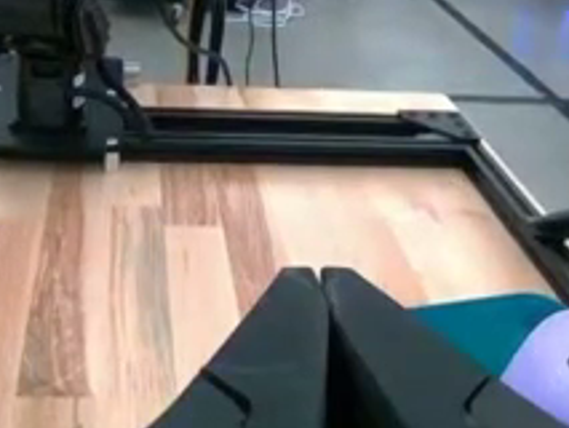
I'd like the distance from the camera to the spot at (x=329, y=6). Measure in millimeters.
Close to 4180 millimeters.
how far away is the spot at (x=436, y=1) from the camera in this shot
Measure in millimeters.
Around 4421 millimeters.
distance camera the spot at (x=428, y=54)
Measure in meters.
I'd estimate 3.686 meters.
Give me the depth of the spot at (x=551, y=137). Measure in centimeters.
It's roughly 304.0 centimeters from the lens.
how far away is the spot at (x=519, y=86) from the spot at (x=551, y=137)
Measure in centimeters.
The distance is about 48.8 centimeters.
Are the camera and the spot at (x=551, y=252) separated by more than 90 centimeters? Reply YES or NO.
NO.
